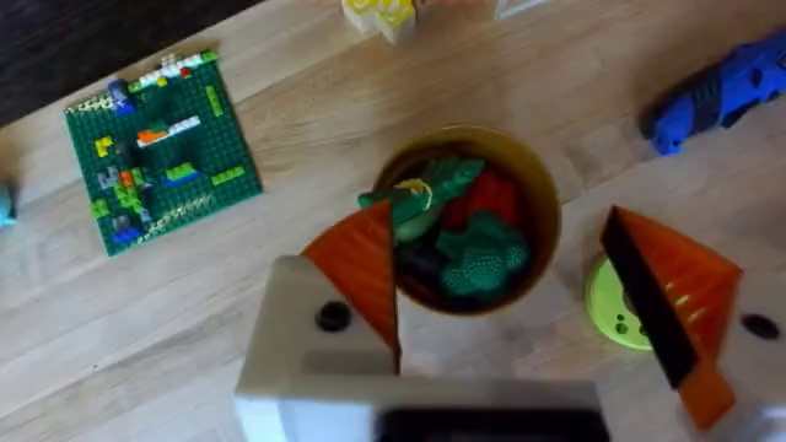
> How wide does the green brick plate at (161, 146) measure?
16.8 centimetres
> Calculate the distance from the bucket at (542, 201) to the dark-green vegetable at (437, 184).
8.4 centimetres
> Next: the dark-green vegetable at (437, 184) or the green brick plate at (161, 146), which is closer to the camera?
the dark-green vegetable
